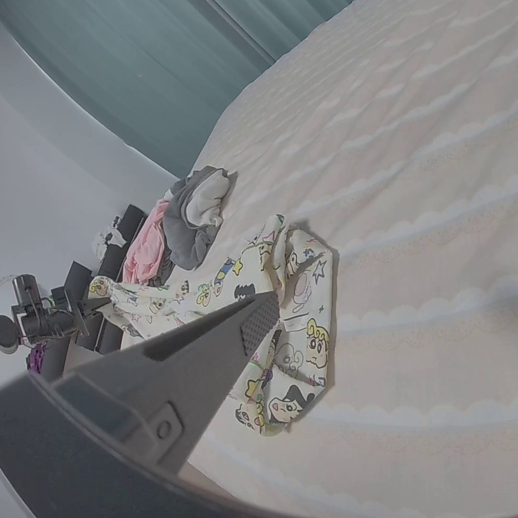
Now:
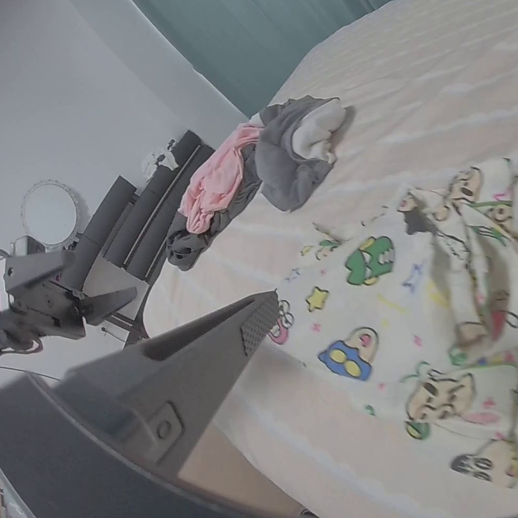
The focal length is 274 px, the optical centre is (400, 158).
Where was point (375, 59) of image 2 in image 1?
[258, 123]
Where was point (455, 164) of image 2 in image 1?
[275, 217]
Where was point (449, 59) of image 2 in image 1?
[295, 120]
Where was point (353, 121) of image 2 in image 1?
[235, 186]
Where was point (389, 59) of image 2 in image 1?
[266, 122]
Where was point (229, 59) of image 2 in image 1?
[156, 129]
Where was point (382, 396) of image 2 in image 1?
hidden
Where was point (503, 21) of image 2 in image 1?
[337, 76]
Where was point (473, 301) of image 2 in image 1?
hidden
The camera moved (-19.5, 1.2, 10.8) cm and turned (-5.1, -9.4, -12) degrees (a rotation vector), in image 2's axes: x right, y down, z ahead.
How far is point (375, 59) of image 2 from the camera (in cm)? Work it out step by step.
Same point in image 1: (258, 123)
Lens distortion: too large to triangulate
Estimated depth ≈ 70.7 cm
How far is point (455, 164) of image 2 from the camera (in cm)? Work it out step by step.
Same point in image 1: (275, 217)
Lens distortion: too large to triangulate
Estimated depth ≈ 31.1 cm
